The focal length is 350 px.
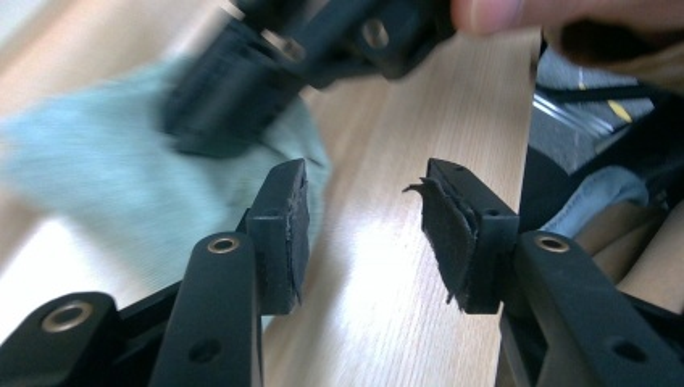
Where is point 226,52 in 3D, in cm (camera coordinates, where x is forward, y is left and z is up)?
(9.6, 3.2, 3.9)

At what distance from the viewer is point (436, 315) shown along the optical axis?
0.467 feet

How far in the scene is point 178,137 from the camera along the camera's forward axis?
106mm

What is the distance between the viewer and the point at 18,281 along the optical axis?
0.108m

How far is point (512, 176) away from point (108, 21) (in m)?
0.199

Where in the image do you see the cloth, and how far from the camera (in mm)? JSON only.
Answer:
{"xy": [97, 170], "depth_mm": 96}

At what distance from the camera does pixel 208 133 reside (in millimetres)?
102

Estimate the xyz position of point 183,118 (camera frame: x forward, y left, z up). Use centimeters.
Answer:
(10.4, 4.8, 2.3)

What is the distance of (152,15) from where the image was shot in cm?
15.3

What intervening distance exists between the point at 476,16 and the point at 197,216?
9.1cm

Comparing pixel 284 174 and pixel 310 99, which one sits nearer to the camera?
pixel 284 174

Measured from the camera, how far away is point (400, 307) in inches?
5.49

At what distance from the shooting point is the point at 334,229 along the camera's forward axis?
0.467ft

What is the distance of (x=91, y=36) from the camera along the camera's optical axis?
0.464 feet

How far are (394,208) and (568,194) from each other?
0.195m

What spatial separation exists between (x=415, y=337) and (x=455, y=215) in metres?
0.074

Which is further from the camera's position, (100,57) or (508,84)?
(508,84)

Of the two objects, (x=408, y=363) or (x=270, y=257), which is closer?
(x=270, y=257)
